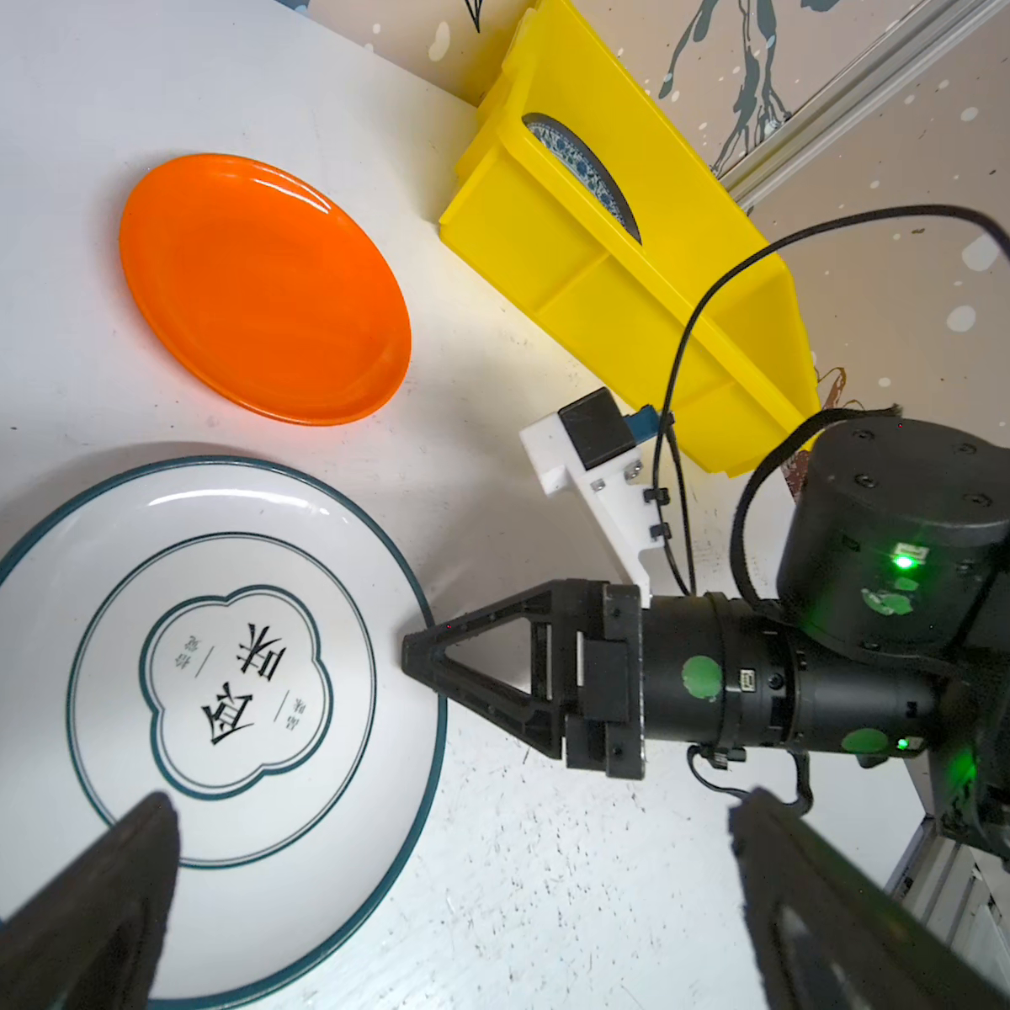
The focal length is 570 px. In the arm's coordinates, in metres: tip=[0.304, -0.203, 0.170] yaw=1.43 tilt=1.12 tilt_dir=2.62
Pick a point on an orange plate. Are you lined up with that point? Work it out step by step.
Orange plate: at (258, 279)
Where the gripper would land if lowered vertically: (193, 829)
Error right in the picture ≈ -0.021 m (as if seen from straight overhead; perspective puts the point's pixel right of the landing spot)
Error up in the picture ≈ 0.240 m
Picture right, in the arm's axes = (cos(yaw), sin(yaw)) = (cos(1.43), sin(1.43)) = (0.140, 0.990)
Picture up, in the arm's axes = (-sin(yaw), cos(yaw)) = (-0.990, 0.140)
Move = error right × picture right + error up × picture up = -0.021 × (0.140, 0.990) + 0.240 × (-0.990, 0.140) = (-0.241, 0.013) m
New position = tip + move = (0.304, -0.203) + (-0.241, 0.013) = (0.063, -0.190) m
Length of the move = √((-0.241)² + 0.013²) = 0.241 m
Lined up (within 0.02 m)? 0.241 ≥ 0.02, so no
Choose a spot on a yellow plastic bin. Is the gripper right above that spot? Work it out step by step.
Yellow plastic bin: at (606, 289)
Where the gripper would land if lowered vertically: (193, 829)
Error right in the picture ≈ 0.197 m
Error up in the picture ≈ 0.319 m
Picture right, in the arm's axes = (cos(yaw), sin(yaw)) = (cos(1.43), sin(1.43)) = (0.140, 0.990)
Picture up, in the arm's axes = (-sin(yaw), cos(yaw)) = (-0.990, 0.140)
Move = error right × picture right + error up × picture up = 0.197 × (0.140, 0.990) + 0.319 × (-0.990, 0.140) = (-0.288, 0.240) m
New position = tip + move = (0.304, -0.203) + (-0.288, 0.240) = (0.016, 0.037) m
Length of the move = √((-0.288)² + 0.240²) = 0.375 m
Lined up (within 0.02 m)? 0.375 ≥ 0.02, so no
